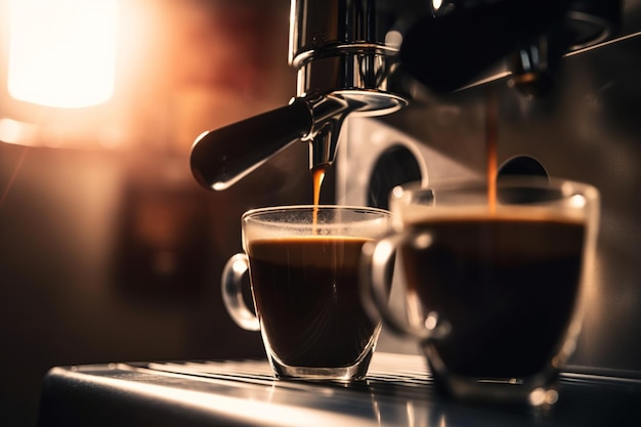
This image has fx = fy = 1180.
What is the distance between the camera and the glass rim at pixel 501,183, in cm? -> Estimated at 38.7 cm.
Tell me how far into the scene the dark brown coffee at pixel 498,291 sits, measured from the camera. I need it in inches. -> It's about 14.8 in away.
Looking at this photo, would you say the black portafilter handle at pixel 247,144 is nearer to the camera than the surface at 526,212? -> nope
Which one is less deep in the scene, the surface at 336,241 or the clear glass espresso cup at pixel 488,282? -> That would be the clear glass espresso cup at pixel 488,282.
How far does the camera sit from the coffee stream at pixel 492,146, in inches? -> Depth: 16.4 in.
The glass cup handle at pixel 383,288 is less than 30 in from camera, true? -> yep
